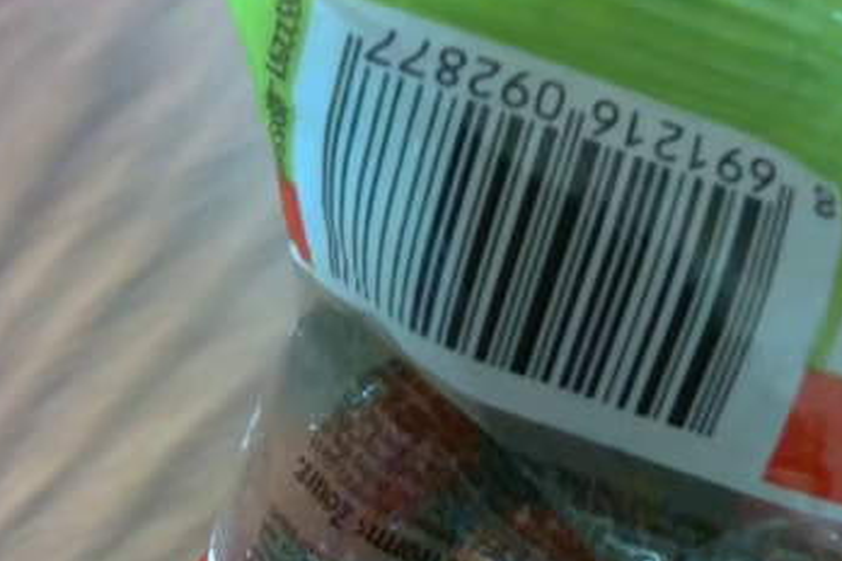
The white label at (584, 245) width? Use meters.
0.035 meters
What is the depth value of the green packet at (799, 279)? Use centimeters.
7.9 centimeters
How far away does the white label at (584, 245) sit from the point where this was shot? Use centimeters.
8.1 centimeters
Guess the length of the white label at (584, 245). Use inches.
2.3 inches
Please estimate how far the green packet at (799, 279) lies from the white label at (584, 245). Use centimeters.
2.2 centimeters
